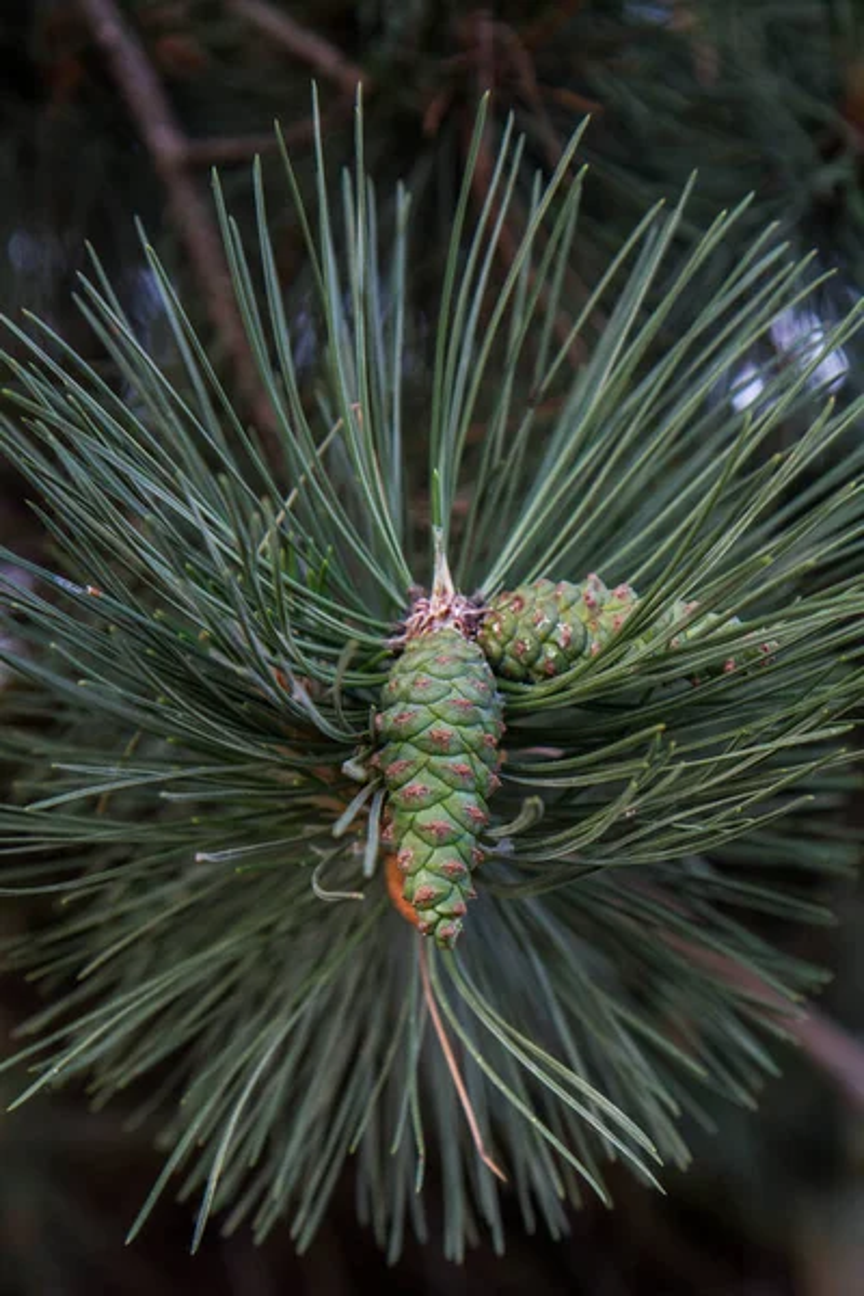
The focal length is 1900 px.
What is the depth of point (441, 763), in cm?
33.9
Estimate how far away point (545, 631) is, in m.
0.351
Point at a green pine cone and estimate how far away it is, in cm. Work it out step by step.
Pixel: (439, 772)
Endpoints: (437, 942), (441, 629)
Size in pixels = sqrt((441 - 437)**2 + (942 - 629)**2) = 313 px
Real size ~ 5.6 cm
Depth = focal length * real size / size in pixels = 1900 * 5.6 / 313 = 34.0 cm
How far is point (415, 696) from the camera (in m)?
0.343
